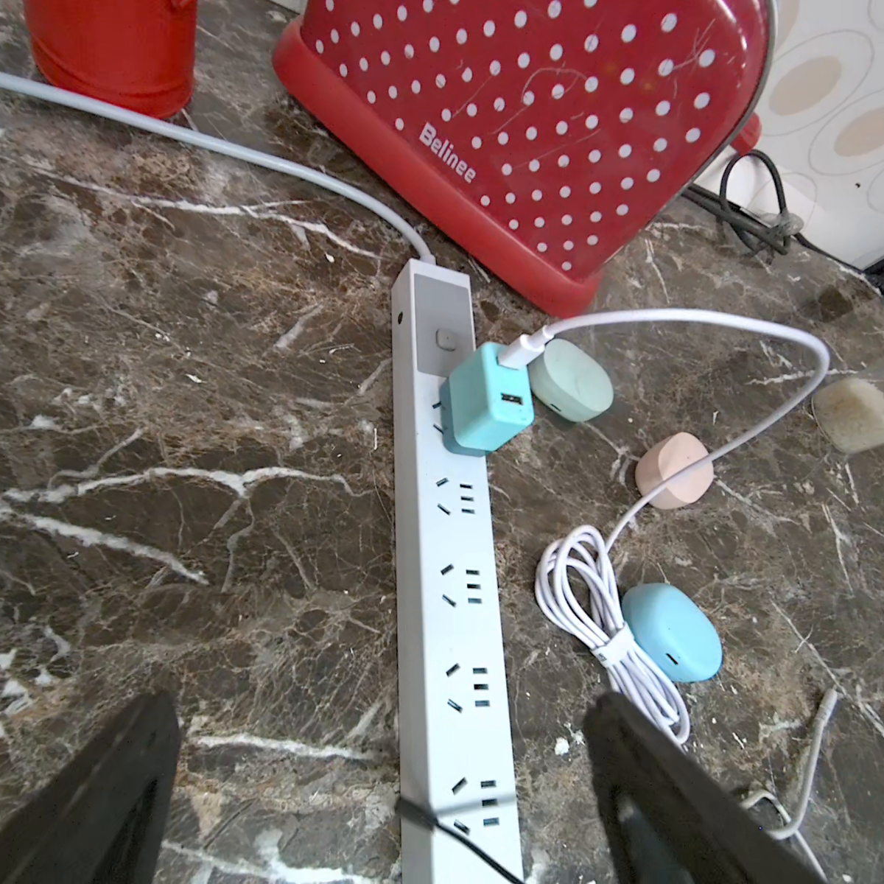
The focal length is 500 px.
Width-wise, the power strip seen at [454, 710] comes in at 50 mm.
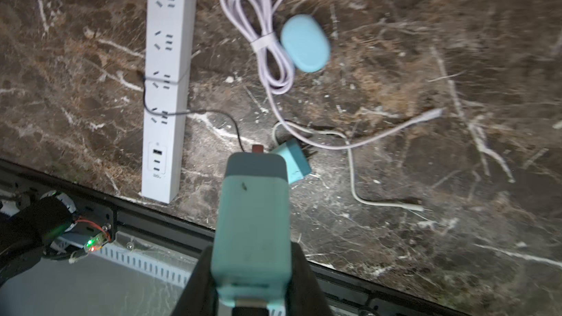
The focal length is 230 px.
Width-wise, the teal charger seen at [251, 257] comes in at 25 mm.
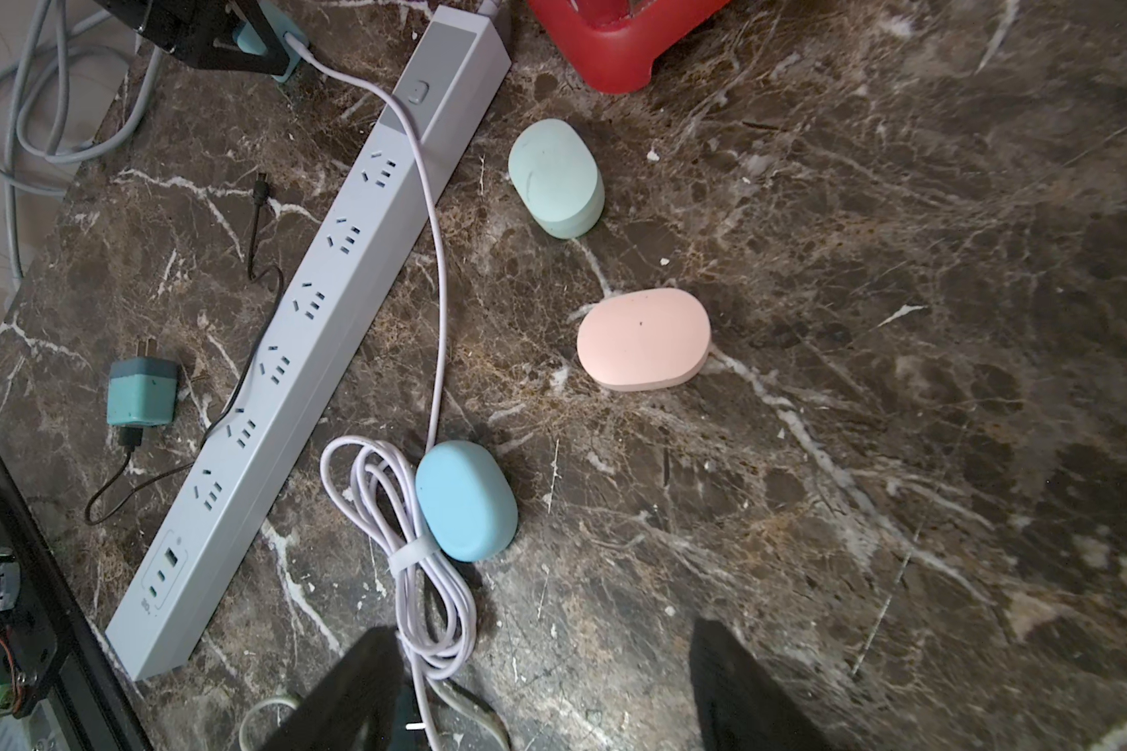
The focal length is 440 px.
Width-wise, the pale teal oval case seen at [463, 489] comes in at 45 mm.
